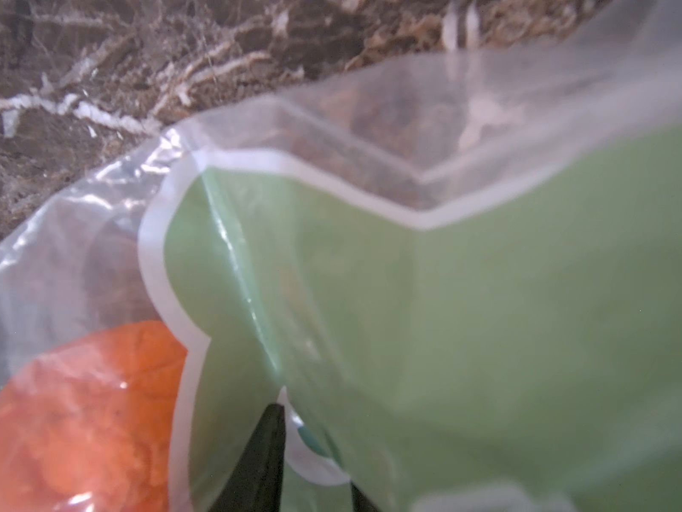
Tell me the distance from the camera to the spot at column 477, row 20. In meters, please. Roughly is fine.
~0.08 m
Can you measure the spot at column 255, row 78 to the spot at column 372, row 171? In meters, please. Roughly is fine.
~0.05 m
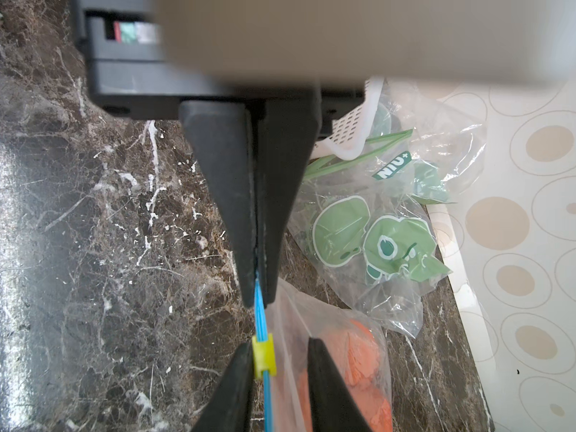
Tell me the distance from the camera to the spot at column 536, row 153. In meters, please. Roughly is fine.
~0.46 m
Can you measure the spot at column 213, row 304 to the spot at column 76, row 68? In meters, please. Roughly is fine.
~0.30 m
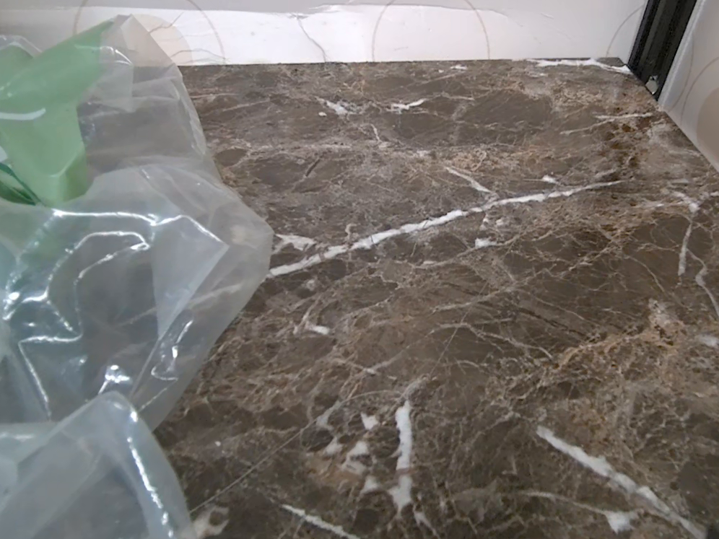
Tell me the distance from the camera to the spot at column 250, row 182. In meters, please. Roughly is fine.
~0.30 m
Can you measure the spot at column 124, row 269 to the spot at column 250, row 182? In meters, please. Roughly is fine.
~0.12 m
